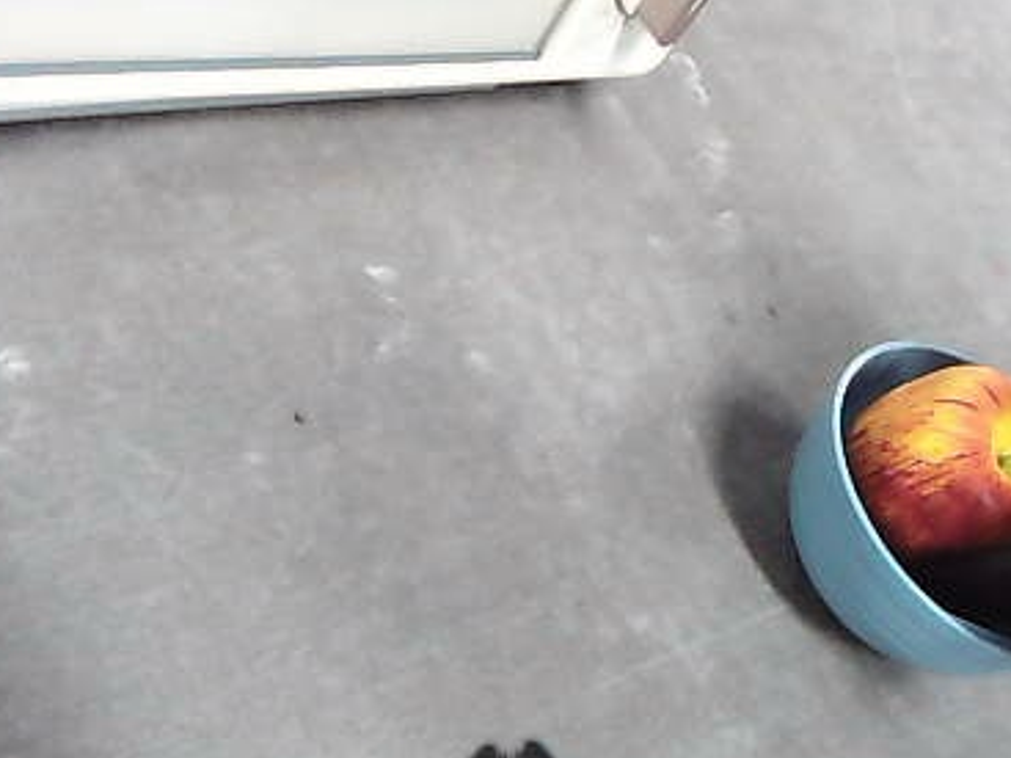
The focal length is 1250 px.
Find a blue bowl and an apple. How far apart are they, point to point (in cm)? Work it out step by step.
Blue bowl: pixel (869, 591), depth ~ 39.0 cm
Apple: pixel (962, 458), depth ~ 38.9 cm
Gap across the image ~ 5.0 cm
Depth gap = 39.0 - 38.9 = 0.1 cm
Distance = sqrt(gap across the image**2 + depth gap**2) = sqrt(5.0**2 + 0.1**2) = 5.0 cm
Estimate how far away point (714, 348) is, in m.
0.481
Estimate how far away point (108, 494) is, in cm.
33.7
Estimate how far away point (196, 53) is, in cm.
37.4
